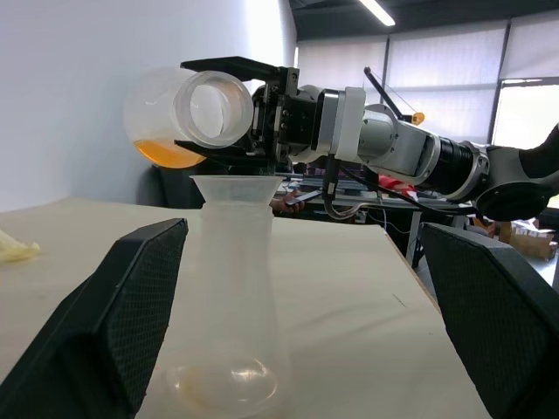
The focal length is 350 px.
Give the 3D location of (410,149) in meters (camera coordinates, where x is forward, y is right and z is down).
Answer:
(0.315, 0.122, -0.056)

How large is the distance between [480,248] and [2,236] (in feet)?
2.026

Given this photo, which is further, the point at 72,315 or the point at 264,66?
the point at 264,66

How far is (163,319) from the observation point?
82mm

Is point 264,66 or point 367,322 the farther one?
point 367,322

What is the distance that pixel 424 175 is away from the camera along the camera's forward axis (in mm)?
322

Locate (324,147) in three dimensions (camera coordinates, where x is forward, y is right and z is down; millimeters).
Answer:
(275, 37, -51)

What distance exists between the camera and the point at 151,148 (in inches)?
10.68

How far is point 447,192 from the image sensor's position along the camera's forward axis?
343mm

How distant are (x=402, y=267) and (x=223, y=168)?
39.6 cm

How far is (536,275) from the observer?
0.214ft

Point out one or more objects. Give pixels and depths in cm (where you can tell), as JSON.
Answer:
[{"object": "bottle", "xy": [231, 297]}, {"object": "orange liquid", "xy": [165, 153], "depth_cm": 27.3}, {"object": "funnel", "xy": [233, 187]}]

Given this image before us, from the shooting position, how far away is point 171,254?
0.287ft

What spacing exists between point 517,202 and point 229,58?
0.293 meters

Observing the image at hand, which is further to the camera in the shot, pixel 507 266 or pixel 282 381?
pixel 282 381

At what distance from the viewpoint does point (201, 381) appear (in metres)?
0.242

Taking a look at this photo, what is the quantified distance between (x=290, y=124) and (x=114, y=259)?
0.692ft

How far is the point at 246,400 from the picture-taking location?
8.96 inches
